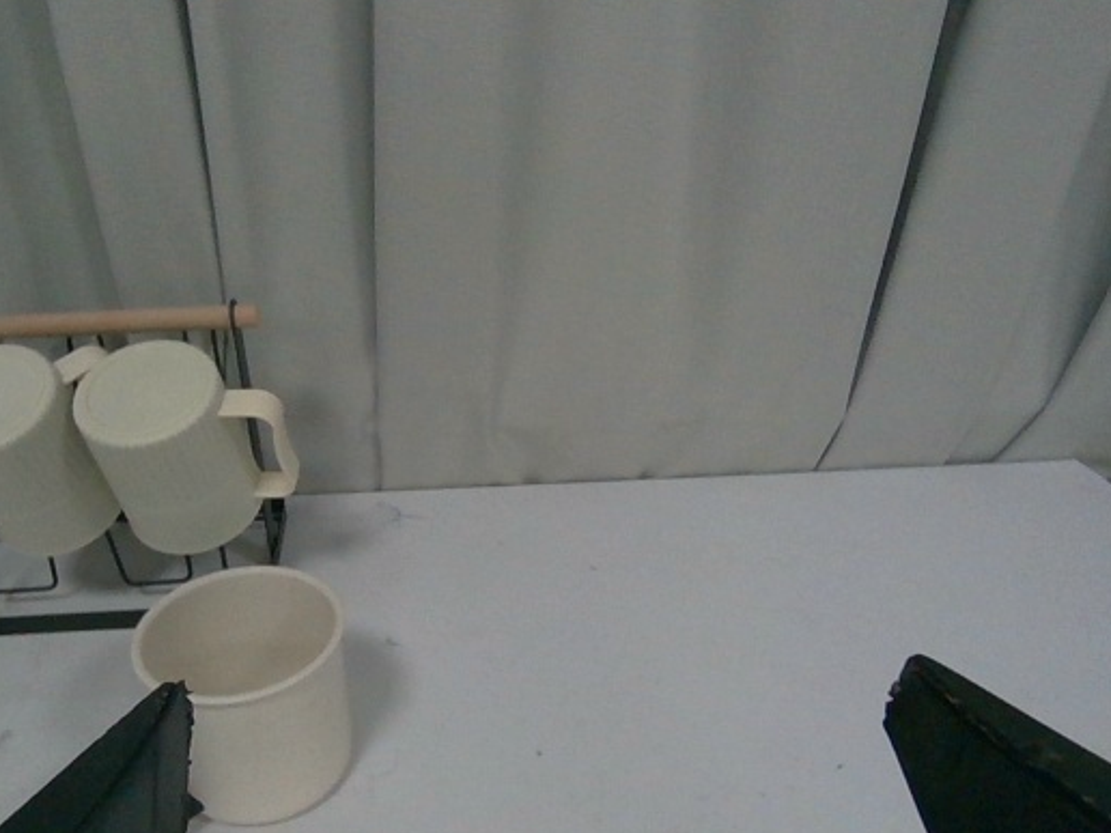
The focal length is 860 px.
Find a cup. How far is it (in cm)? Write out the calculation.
Pixel: (250, 633)
Opposite edges: (208, 576), (315, 804)
Span in pixels = sqrt((315 - 208)^2 + (804 - 576)^2) = 252 px
Real span ≈ 11.8 cm
Depth = focal length * real span / span in pixels = 860 * 11.8 / 252 = 40.3 cm
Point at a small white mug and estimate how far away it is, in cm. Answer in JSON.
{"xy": [160, 420], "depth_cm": 41.8}
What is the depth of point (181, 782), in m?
0.10
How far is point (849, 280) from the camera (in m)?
0.54
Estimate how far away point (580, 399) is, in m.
0.59
